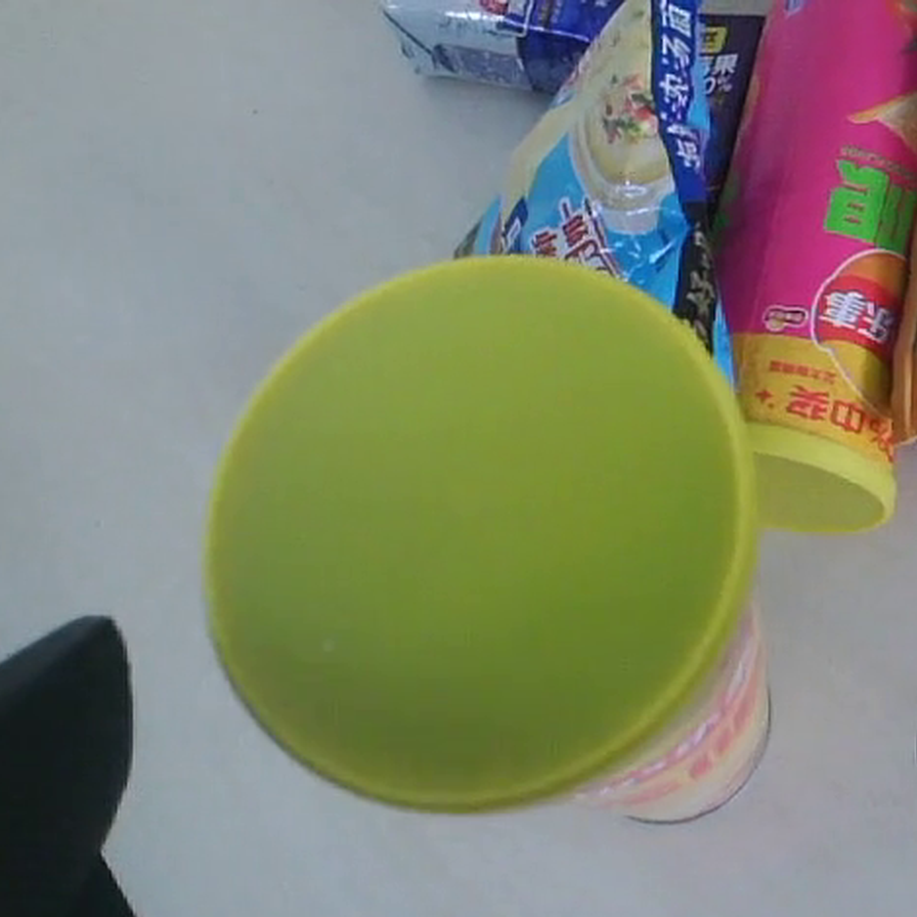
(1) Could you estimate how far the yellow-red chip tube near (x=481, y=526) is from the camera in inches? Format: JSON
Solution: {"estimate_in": 4.5}
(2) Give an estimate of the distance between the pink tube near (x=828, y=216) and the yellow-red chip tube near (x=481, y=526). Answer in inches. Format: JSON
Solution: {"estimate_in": 8.4}
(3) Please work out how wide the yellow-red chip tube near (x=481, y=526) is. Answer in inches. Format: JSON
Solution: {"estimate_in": 2.7}
